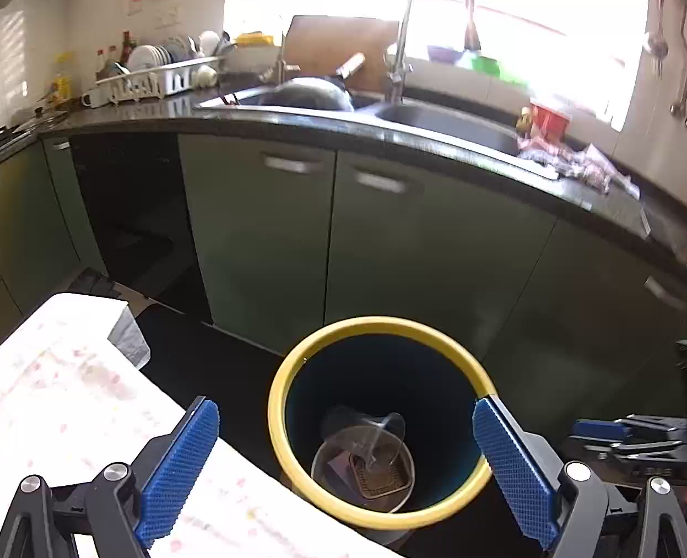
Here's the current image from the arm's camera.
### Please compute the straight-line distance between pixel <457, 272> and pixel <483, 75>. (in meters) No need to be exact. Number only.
0.68

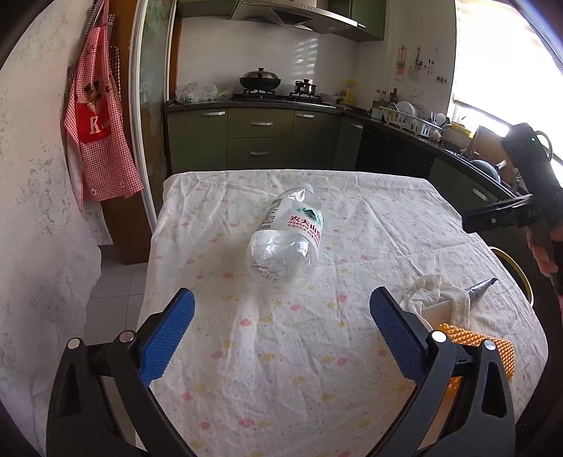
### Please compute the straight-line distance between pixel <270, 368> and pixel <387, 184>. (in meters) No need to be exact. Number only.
0.43

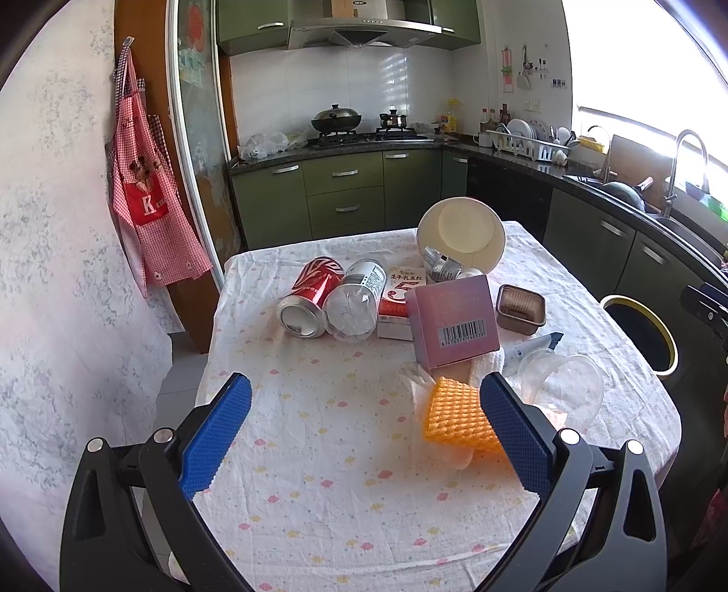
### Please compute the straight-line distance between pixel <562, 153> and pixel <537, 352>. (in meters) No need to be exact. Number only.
1.44

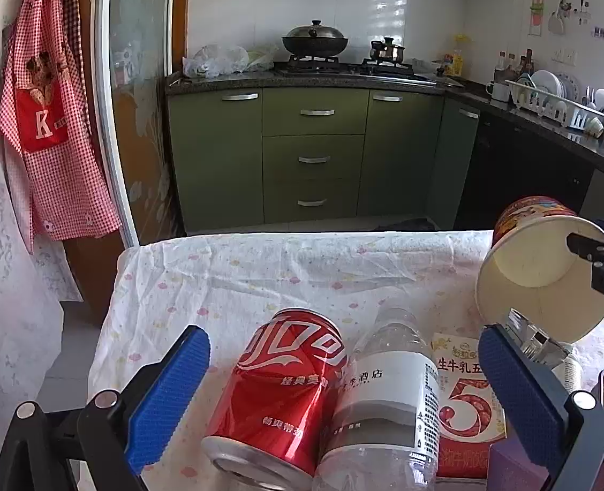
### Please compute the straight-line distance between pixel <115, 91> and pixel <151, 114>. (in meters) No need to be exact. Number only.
0.36

